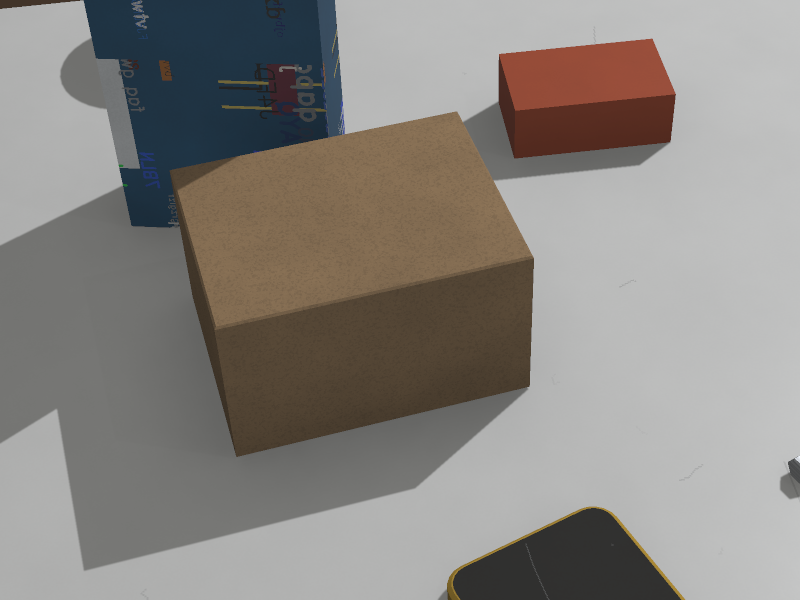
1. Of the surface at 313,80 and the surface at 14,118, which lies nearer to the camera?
surface at 313,80
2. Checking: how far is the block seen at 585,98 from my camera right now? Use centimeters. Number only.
68
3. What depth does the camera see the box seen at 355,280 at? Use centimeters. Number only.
54
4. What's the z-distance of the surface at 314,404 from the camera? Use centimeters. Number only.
57
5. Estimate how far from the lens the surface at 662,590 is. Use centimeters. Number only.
51
